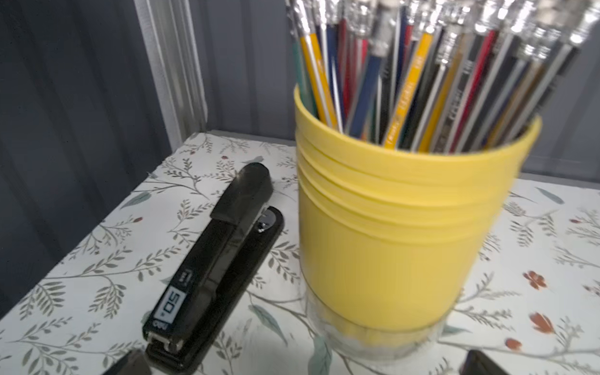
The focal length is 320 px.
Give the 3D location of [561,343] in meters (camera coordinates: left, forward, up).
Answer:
(-0.181, 0.224, -0.101)

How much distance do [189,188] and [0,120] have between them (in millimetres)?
160

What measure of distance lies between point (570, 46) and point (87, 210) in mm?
392

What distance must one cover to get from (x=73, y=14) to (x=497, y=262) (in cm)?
43.2

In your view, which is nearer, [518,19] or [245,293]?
[518,19]

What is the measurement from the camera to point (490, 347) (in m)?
0.222

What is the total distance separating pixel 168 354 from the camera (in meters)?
0.208

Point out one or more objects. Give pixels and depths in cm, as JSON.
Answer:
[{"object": "black stapler", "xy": [214, 268], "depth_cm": 22.2}, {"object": "yellow pencil cup", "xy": [401, 243], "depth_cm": 13.8}]

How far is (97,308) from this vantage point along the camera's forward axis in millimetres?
247

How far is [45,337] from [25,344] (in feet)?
0.041

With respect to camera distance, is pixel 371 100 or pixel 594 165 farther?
pixel 594 165

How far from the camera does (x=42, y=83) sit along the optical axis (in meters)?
0.276

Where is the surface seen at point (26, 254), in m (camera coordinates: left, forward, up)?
(0.234, 0.280, -0.053)

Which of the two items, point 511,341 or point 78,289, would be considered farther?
point 78,289

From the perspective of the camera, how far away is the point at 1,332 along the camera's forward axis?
9.13 inches

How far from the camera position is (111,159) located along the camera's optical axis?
35.6 cm

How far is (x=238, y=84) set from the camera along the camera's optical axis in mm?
436

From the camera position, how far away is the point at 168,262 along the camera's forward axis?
0.278 metres
